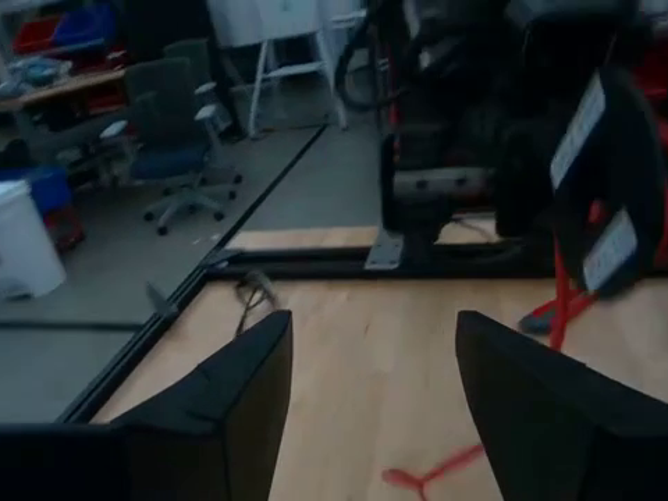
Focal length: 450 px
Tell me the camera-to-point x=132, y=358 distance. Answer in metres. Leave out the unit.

0.60

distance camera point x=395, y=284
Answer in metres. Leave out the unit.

0.67

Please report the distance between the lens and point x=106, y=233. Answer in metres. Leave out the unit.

3.17

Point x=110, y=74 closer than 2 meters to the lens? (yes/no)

No.

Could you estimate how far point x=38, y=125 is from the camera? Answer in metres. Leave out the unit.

3.21

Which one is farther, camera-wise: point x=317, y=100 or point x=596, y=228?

point x=317, y=100

